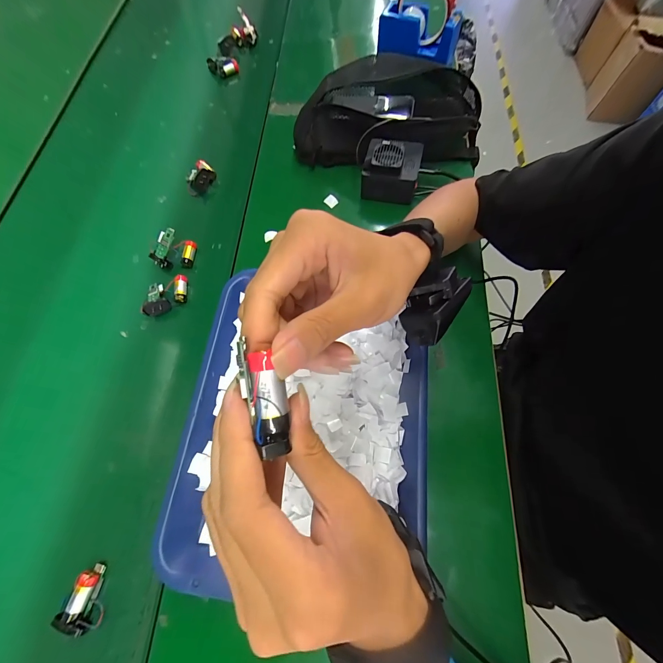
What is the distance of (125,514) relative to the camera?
12.87 inches

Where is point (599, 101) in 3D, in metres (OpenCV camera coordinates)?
(1.332, -1.140, 1.537)

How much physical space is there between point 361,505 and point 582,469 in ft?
0.82

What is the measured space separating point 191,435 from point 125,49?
804 mm

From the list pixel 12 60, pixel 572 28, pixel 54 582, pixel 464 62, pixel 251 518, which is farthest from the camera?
pixel 572 28

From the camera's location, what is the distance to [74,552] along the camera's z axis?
1.019ft

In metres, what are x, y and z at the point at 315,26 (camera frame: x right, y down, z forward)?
(-0.036, -0.645, 0.655)

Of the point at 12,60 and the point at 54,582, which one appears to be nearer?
the point at 54,582

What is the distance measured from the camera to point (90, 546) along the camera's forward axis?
31.4cm

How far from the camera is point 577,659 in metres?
0.31

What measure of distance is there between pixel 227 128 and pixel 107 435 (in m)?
0.55

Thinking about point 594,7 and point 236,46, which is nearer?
point 236,46

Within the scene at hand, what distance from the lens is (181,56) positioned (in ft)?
2.18

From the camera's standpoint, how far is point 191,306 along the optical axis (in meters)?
0.43

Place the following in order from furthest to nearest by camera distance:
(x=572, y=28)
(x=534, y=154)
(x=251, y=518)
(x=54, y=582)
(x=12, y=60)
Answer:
(x=572, y=28) > (x=534, y=154) > (x=12, y=60) > (x=54, y=582) > (x=251, y=518)

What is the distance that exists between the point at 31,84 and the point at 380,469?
37.28 inches

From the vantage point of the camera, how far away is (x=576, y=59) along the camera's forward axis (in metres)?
1.75

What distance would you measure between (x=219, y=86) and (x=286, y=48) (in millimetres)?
168

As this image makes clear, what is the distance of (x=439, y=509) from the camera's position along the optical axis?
0.34 m

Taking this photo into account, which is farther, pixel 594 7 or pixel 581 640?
pixel 594 7

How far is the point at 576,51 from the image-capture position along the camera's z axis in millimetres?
1771

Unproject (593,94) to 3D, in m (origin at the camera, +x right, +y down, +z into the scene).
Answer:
(1.325, -1.193, 1.562)

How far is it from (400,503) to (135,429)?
1.057 ft
